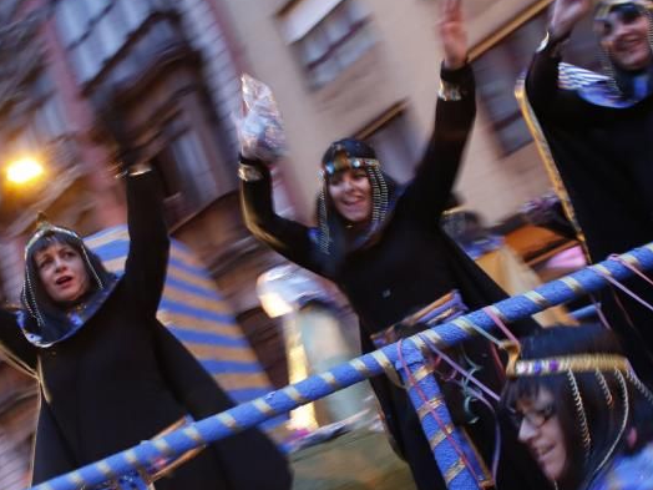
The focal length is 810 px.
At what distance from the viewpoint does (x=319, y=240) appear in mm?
2956

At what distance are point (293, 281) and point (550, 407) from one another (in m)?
5.23

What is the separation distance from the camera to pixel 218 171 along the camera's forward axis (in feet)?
44.2

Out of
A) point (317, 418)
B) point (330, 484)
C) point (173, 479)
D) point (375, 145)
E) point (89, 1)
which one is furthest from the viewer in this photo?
point (89, 1)

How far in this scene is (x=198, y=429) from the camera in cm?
197

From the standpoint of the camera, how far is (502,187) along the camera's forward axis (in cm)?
1042

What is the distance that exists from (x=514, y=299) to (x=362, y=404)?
4.40 m

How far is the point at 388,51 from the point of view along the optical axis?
11586 mm

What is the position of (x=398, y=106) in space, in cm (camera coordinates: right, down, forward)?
(103, -197, 1157)

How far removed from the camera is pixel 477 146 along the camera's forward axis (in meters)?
10.7

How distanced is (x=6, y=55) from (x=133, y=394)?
1730 cm

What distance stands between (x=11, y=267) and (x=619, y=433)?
60.4 ft

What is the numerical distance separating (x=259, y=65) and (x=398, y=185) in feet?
36.5

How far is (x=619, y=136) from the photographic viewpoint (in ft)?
9.56

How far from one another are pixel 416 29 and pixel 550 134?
857 centimetres

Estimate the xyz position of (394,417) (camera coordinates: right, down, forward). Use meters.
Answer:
(0.24, 0.60, 2.79)

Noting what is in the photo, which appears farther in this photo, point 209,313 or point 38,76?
point 38,76

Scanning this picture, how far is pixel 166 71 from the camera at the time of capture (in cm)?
1396

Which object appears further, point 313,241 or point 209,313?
point 209,313

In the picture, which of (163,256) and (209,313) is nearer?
(163,256)

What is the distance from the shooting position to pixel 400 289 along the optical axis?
2728 mm

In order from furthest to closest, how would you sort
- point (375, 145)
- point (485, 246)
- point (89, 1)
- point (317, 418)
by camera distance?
point (89, 1) → point (375, 145) → point (317, 418) → point (485, 246)

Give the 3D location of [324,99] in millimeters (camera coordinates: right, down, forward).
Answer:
(-19, -2273, 12709)
